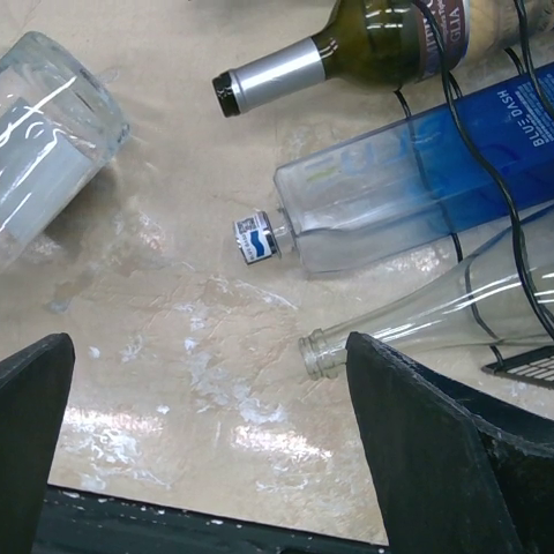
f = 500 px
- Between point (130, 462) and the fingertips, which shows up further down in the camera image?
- Point (130, 462) is further down in the camera image.
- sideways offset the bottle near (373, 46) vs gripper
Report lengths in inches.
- It comes to 4in right.
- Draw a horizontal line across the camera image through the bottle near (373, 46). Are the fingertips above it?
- No.
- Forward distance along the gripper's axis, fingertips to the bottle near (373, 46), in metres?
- Close to 0.23m.
